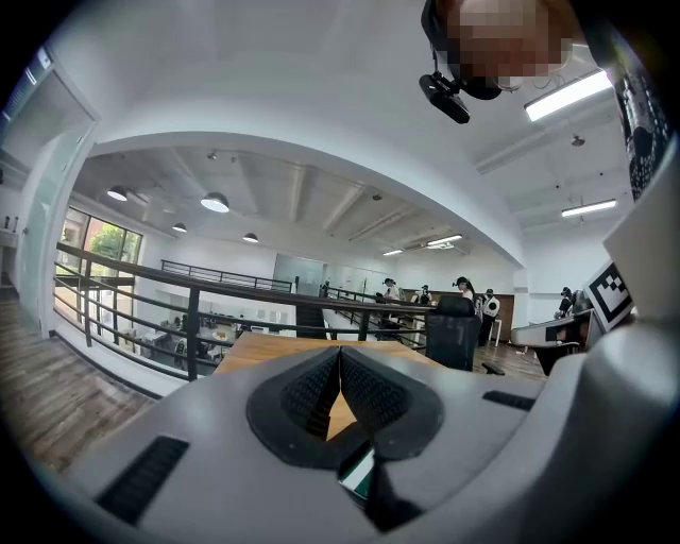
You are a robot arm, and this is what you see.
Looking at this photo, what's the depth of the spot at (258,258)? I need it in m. Around 5.968 metres
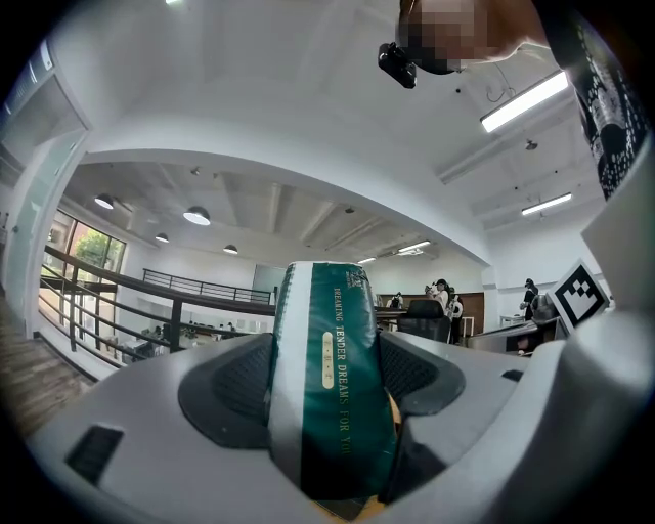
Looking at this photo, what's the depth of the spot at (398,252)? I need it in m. Around 4.929 metres
